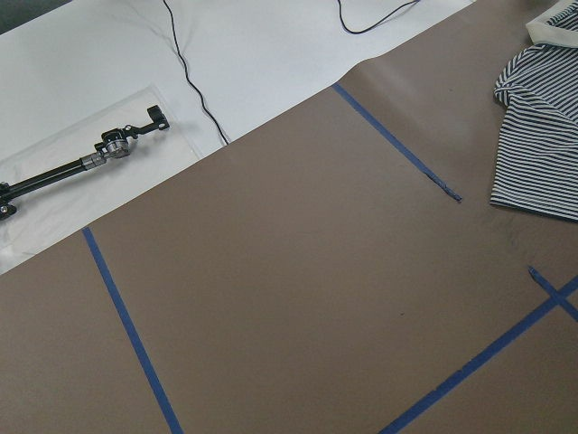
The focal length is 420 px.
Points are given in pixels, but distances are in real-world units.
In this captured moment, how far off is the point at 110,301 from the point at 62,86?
551 mm

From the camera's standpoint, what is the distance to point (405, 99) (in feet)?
1.949

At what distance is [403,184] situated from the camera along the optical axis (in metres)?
0.530

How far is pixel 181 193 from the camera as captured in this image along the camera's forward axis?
56.2 centimetres

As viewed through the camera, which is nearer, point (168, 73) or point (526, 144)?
point (526, 144)

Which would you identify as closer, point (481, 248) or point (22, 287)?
point (481, 248)

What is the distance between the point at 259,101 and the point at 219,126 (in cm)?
8.8

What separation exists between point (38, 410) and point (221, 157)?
36.5 centimetres

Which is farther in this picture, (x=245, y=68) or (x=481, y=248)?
(x=245, y=68)

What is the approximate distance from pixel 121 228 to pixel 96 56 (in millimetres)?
510

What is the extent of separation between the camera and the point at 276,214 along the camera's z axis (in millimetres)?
531

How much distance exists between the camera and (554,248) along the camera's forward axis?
471mm

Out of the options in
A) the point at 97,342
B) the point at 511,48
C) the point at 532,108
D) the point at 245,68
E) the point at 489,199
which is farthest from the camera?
the point at 245,68

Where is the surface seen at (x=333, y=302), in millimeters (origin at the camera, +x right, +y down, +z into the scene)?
(49, 93, 469)

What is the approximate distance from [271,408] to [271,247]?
0.587 feet

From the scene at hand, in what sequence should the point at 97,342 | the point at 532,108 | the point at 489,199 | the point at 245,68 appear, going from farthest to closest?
the point at 245,68, the point at 532,108, the point at 489,199, the point at 97,342

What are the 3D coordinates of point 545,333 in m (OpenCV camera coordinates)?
(0.263, 0.117, 0.429)

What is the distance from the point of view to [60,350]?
1.566 ft

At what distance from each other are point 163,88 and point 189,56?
0.304 feet

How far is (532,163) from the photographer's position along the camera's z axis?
523 mm

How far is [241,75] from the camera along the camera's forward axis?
80.2 centimetres

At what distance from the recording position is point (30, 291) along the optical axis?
517 mm

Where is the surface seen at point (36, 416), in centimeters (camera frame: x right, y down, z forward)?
(-27.0, 21.0, 44.5)
